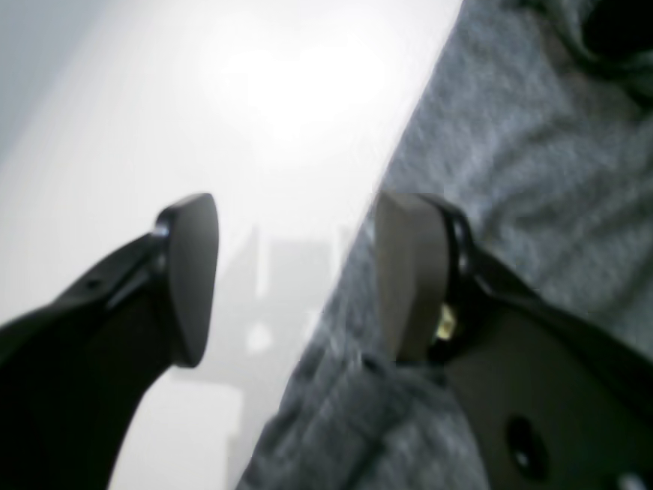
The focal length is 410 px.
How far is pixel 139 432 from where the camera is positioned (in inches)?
9.08

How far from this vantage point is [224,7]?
0.888 ft

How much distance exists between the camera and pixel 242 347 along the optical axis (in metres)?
0.223

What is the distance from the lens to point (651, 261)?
0.189 metres

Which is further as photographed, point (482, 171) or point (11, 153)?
point (11, 153)

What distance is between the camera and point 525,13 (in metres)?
0.226

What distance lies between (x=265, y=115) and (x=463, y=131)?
0.115 metres

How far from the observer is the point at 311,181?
0.767ft

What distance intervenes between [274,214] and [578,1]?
7.59 inches

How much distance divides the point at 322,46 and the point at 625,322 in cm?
21.7

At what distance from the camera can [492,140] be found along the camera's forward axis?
0.214 metres

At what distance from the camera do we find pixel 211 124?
0.841ft

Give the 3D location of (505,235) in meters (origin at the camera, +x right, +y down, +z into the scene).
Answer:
(0.083, -0.004, 0.194)

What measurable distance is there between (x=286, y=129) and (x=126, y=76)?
5.10 inches

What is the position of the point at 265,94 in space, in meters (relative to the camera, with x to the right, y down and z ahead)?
(-0.038, -0.093, 0.251)

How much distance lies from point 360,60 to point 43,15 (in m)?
0.261

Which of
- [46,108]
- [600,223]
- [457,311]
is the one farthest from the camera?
[46,108]

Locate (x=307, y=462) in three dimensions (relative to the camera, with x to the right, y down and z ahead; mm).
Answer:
(-9, 105, 195)

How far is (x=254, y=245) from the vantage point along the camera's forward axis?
0.759ft

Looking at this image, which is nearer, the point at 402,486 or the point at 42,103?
the point at 402,486

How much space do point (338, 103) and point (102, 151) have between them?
0.540 ft

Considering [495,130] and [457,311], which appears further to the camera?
[495,130]

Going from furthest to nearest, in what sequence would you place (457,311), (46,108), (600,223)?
(46,108) → (600,223) → (457,311)
